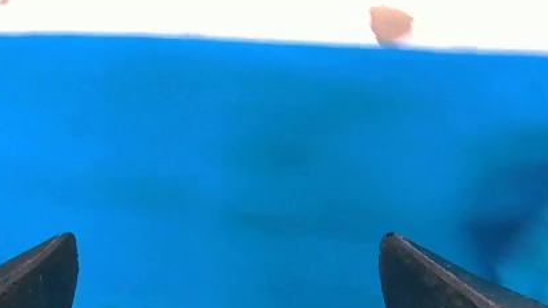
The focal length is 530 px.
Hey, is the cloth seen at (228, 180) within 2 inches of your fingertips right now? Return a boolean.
false

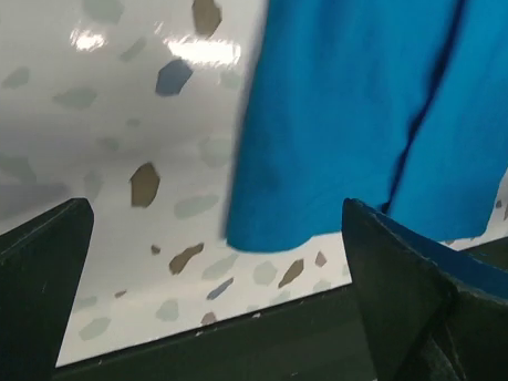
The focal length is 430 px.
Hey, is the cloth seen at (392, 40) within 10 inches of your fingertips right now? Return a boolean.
true

